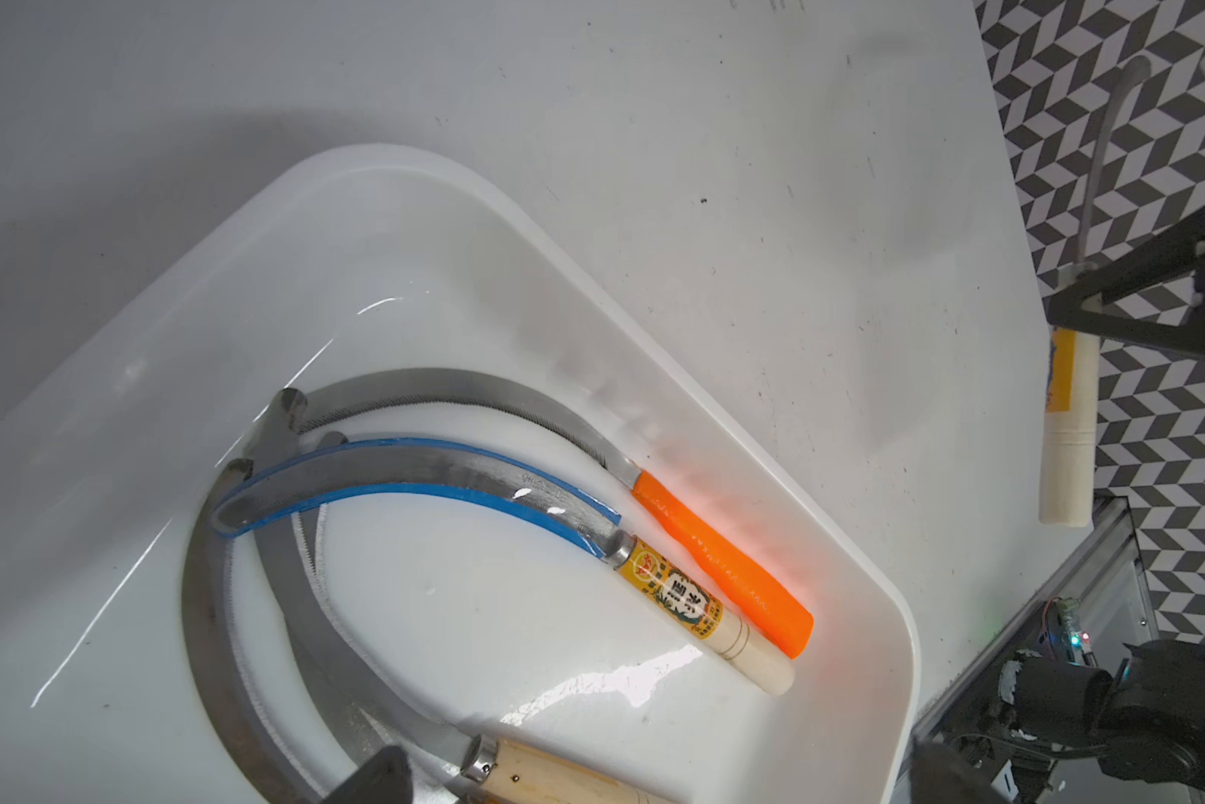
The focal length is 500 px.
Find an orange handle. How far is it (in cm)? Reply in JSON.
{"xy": [756, 592], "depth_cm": 29.2}
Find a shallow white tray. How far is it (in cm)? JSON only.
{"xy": [380, 263], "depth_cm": 20.2}
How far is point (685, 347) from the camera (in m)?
0.307
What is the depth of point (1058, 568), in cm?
50.6
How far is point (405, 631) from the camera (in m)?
0.222
